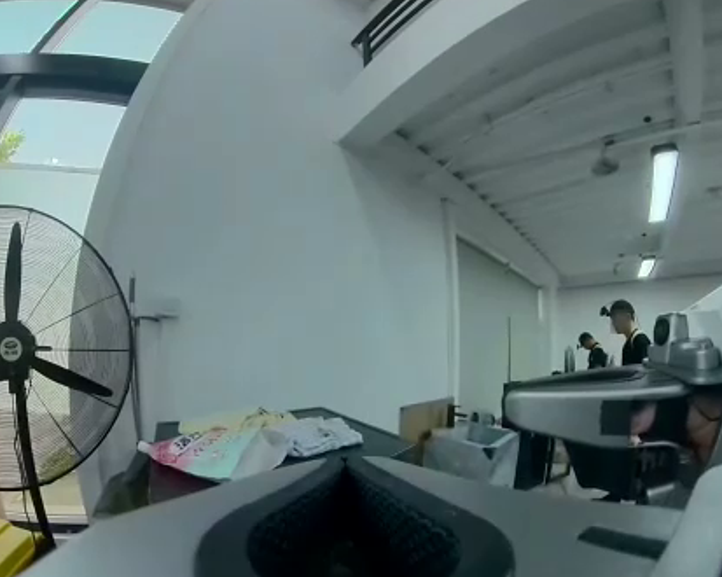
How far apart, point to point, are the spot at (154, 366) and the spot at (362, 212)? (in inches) 53.5 in or so.
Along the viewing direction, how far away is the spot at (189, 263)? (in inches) 37.2 in, roughly.
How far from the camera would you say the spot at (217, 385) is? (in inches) About 36.3 in.
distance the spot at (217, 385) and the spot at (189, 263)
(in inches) Close to 20.2 in.
